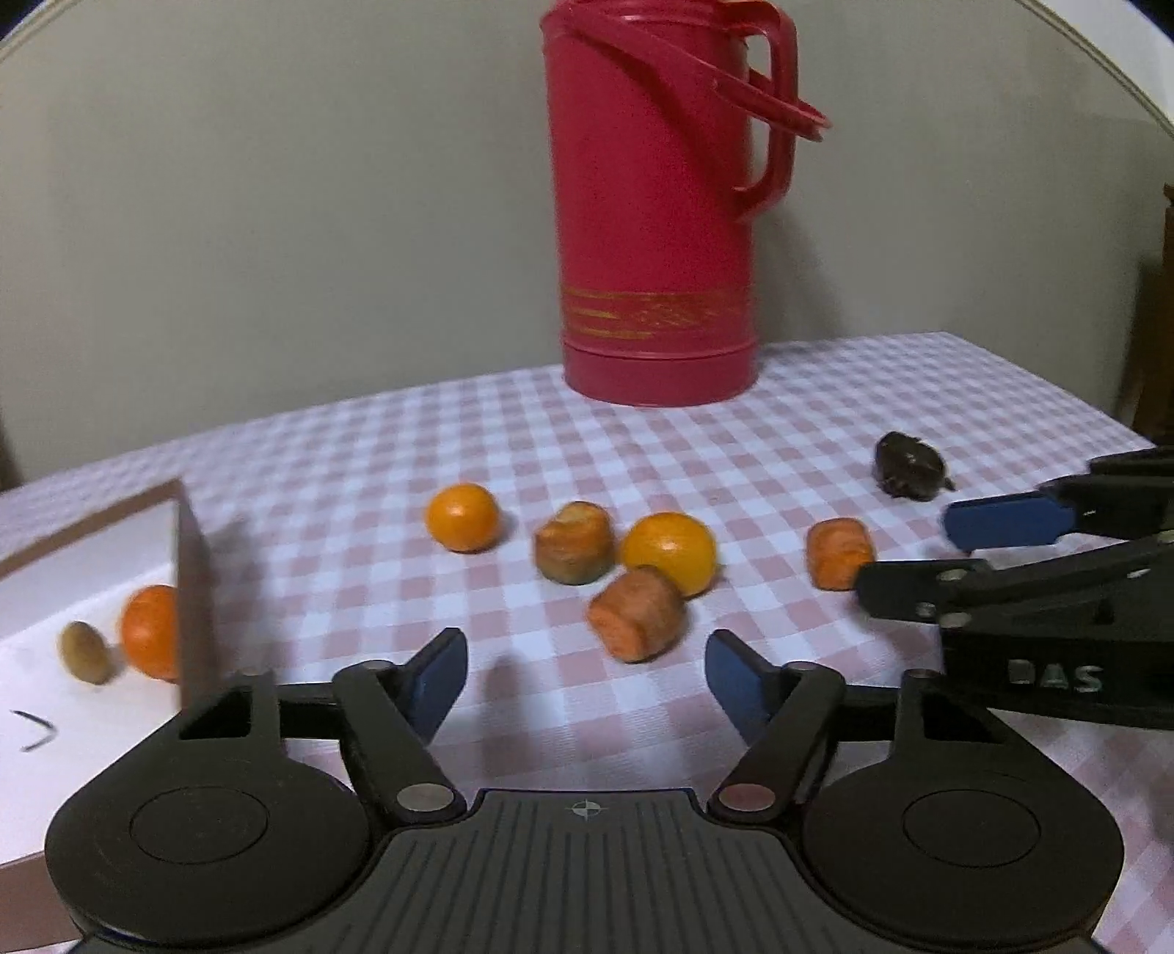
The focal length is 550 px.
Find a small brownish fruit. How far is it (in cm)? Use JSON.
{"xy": [577, 541], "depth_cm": 21.3}
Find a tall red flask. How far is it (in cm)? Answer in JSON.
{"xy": [654, 97], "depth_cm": 25.9}
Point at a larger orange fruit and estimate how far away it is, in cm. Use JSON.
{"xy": [148, 624], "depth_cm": 15.7}
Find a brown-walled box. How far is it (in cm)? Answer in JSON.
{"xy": [119, 561], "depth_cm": 21.7}
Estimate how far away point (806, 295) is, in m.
0.50
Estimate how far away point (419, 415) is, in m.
0.39
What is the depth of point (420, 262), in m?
0.42
